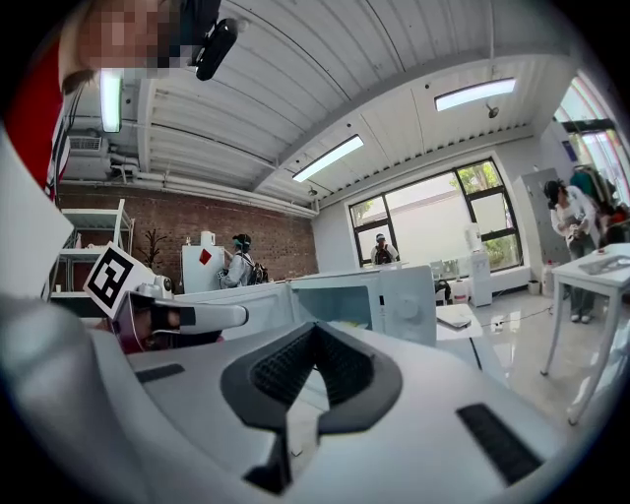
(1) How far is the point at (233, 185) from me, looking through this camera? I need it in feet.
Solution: ~8.0 ft
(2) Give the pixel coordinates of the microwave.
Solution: (389, 300)
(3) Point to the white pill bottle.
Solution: can't see any white pill bottle
